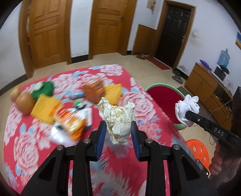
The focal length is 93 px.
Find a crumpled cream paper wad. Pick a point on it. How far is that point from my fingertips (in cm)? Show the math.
Where the fingertips would meet: at (119, 123), depth ≈ 13.1 cm
Crumpled cream paper wad: at (117, 117), depth ≈ 12.4 cm
Ahead = object depth − fingertip depth = 12.4 − 13.1 = -0.7 cm
Right of the fingertips ≈ -0.3 cm
Down from the fingertips ≈ -1.2 cm
Straight-line distance = √(ahead² + right² + down²) = √((-0.7)² + (-0.3)² + (-1.2)²) = 1.4 cm
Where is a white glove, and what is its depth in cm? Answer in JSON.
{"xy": [186, 110], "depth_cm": 15.9}
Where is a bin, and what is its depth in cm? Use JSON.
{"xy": [164, 86], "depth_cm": 42.4}
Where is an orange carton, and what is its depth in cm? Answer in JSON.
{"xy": [94, 92], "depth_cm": 22.5}
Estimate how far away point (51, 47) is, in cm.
122.4
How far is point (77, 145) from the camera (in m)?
0.071
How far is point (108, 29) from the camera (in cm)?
162.2
